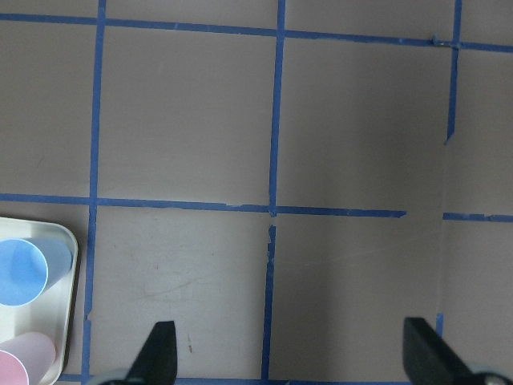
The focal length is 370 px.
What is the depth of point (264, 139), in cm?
50.0
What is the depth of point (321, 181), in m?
0.505
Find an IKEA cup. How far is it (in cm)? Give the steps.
Position in the image: (33, 262)
Edges: (36, 238), (36, 298)
Apparent size = 298 - 238 = 60 px
True size ≈ 7.1 cm
Depth = focal length × true size / apparent size = 370 × 7.1 / 60 = 43.8 cm
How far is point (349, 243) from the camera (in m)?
0.509
